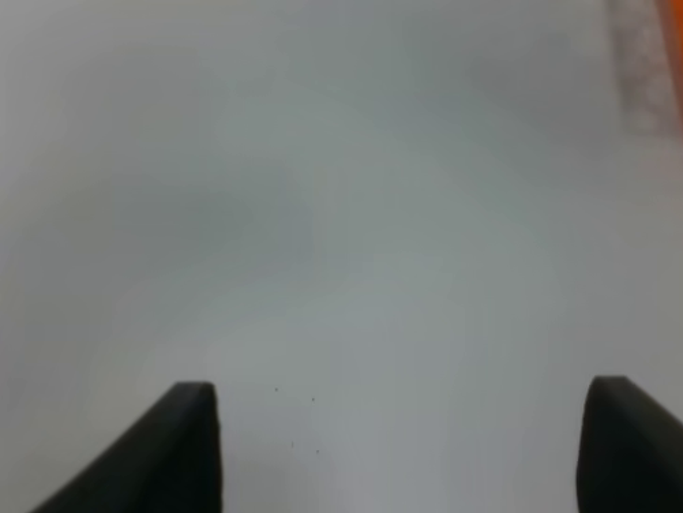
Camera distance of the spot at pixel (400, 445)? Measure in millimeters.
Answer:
Roughly 360 mm from the viewpoint.
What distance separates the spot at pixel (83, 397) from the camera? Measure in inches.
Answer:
14.4 in from the camera.
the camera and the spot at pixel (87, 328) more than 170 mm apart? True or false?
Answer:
true
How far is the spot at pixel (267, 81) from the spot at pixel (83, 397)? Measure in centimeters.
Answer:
approx 19.5 cm
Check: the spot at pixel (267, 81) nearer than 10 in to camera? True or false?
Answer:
false
